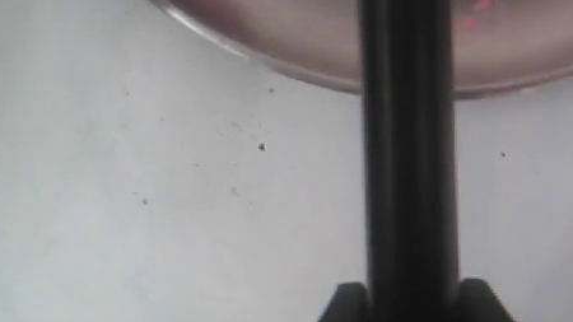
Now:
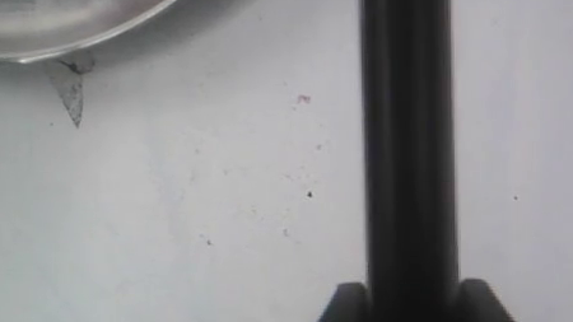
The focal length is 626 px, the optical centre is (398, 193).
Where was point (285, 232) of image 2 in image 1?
[233, 190]
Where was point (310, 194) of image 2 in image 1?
[261, 146]
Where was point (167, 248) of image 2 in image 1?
[95, 206]
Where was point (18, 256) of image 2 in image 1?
out of view
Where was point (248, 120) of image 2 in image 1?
[187, 56]
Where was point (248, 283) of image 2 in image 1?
[191, 248]
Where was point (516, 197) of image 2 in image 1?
[502, 155]
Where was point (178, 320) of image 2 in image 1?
[111, 288]
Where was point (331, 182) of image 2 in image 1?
[287, 133]
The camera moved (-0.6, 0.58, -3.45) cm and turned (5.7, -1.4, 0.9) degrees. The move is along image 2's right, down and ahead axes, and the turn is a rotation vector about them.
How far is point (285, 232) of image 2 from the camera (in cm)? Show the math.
Match in image 1: (233, 190)
Lens distortion: small
Corrected for the turn = (233, 190) rotated by (-5.7, 1.4, -0.9) degrees = (249, 255)
Shift in x = 249 − 285 = -36 px
Pixels from centre = 249 − 398 = -149 px
Depth = (focal length × move right − pixels from centre × move ahead) / shift = (626 × (-0.6) − (-149) × (-3.45)) / (-36) = (-375.6 − 514.05) / (-36) = -889.65 / (-36) = 24.7 cm
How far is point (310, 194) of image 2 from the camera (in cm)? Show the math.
Match in image 1: (261, 146)
Lens distortion: small
Corrected for the turn = (261, 146) rotated by (-5.7, 1.4, -0.9) degrees = (277, 210)
Shift in x = 277 − 310 = -33 px
Pixels from centre = 277 − 398 = -121 px
Depth = (focal length × move right − pixels from centre × move ahead) / shift = (626 × (-0.6) − (-121) × (-3.45)) / (-33) = (-375.6 − 417.45) / (-33) = -793.05 / (-33) = 24.0 cm
